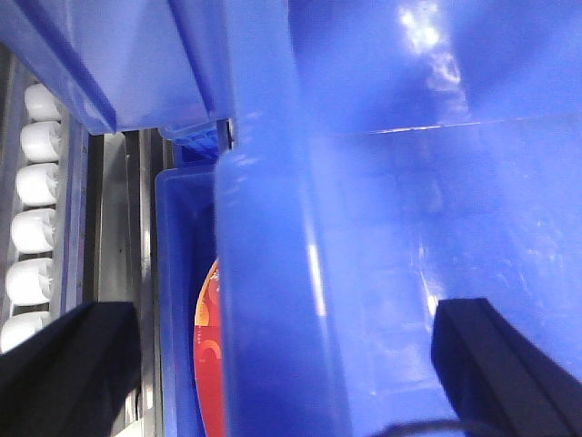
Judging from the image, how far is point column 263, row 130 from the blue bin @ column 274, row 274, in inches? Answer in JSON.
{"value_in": 1.3}
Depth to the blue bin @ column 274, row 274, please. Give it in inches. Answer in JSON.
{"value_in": 3.5}
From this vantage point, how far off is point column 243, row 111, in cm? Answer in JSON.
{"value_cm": 10.7}
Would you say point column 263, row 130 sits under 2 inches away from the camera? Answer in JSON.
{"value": false}
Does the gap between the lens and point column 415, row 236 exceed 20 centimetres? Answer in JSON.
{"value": true}
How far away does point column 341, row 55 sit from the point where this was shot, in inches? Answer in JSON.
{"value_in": 9.2}
